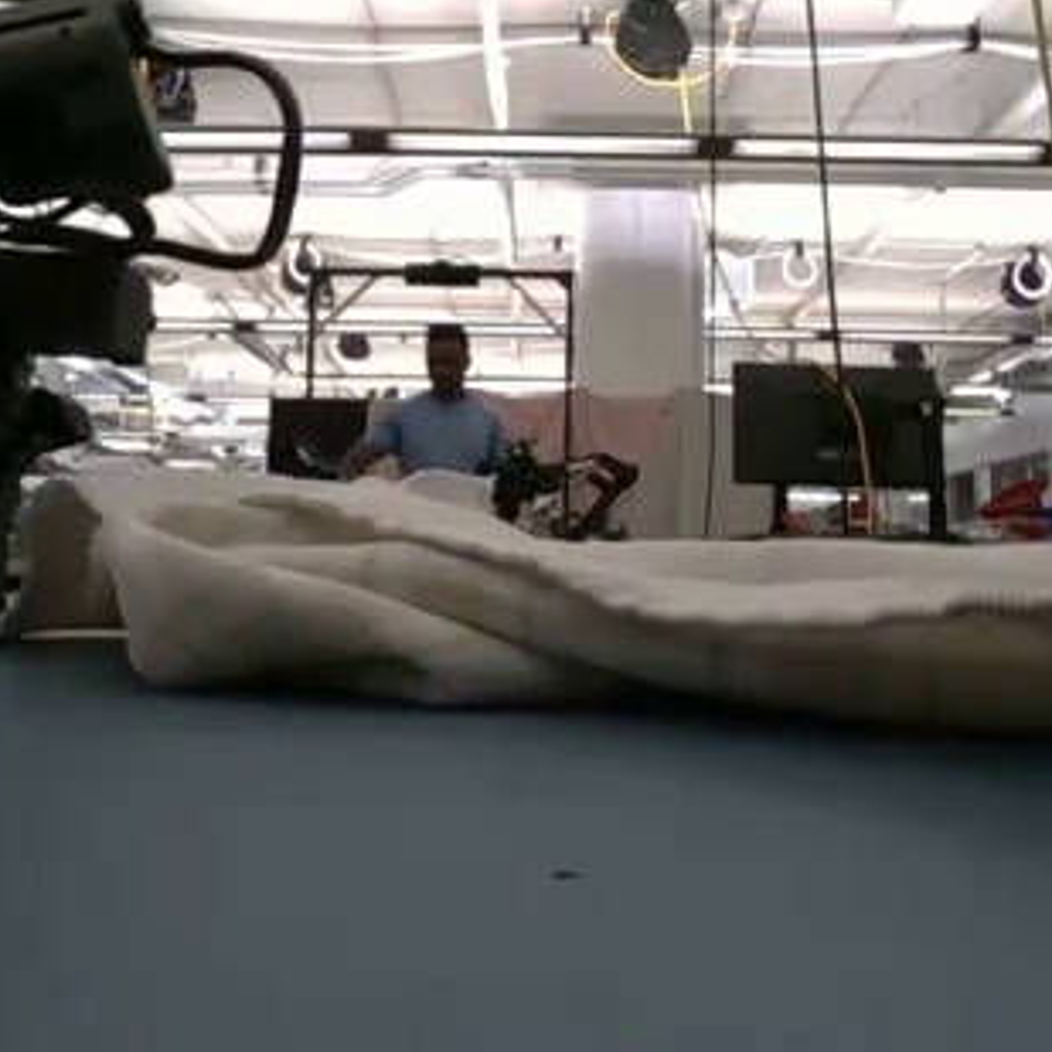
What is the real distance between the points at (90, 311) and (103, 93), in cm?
8.1
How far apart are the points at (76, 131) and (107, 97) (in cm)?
1.6
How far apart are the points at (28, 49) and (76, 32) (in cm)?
1.8
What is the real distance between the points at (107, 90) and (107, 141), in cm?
1.8
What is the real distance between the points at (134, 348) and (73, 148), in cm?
7.5
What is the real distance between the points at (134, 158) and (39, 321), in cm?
7.6
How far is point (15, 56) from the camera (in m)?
0.391
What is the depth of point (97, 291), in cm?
37.8
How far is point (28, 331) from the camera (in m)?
0.375
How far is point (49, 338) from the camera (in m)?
0.376
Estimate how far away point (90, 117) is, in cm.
39.5
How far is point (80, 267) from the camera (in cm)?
37.8
